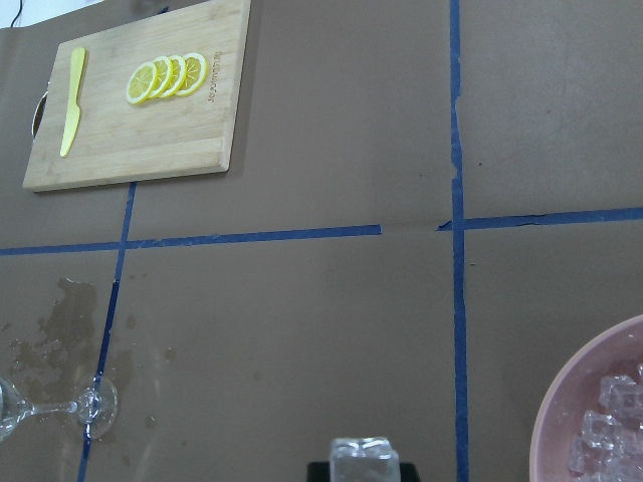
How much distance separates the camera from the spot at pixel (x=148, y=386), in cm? approximately 49.9 cm
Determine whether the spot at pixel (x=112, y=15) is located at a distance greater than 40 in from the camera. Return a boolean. false
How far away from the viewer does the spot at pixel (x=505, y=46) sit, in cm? approximately 45.4 cm
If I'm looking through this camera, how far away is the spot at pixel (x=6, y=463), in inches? approximately 21.4 in
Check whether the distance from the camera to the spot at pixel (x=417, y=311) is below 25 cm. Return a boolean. false
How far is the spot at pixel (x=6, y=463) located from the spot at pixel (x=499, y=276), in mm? approximately 591 mm
